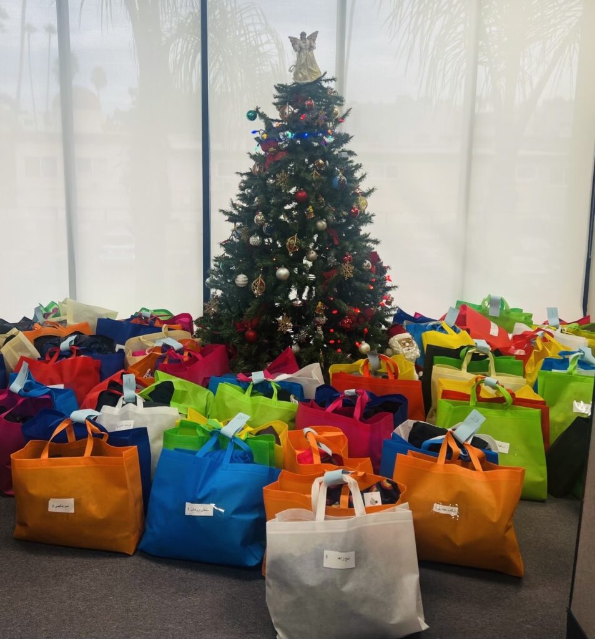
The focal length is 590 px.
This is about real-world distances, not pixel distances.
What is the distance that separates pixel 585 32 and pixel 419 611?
434 cm

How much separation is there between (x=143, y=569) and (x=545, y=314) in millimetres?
3890

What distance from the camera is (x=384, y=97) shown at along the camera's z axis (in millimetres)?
4461

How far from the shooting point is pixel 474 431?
1.86m

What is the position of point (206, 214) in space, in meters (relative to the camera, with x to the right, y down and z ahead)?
(-0.71, -0.82, 4.59)

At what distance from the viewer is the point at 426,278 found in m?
4.70

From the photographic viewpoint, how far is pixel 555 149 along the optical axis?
4.45m

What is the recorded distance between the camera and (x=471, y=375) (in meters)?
2.61

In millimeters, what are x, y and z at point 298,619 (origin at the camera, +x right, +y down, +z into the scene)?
(2, 771, 1510)

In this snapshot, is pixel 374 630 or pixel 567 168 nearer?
pixel 374 630

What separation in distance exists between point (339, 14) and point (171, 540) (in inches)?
157

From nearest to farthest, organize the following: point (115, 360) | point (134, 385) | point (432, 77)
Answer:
point (134, 385) < point (115, 360) < point (432, 77)

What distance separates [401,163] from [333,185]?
1655mm

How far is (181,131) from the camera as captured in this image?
14.9 ft

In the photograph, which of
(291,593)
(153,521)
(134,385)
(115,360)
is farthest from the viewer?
(115,360)

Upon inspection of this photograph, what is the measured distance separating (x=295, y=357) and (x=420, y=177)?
2.13 metres

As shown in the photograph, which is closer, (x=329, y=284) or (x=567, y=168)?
(x=329, y=284)

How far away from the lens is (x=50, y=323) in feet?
11.6

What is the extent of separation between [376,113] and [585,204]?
68.8 inches

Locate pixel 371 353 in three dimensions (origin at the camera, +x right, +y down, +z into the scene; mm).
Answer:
(377, 173, 2984)

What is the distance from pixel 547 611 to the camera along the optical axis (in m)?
1.71

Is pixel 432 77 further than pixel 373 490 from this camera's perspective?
Yes

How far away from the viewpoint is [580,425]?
2.30 m
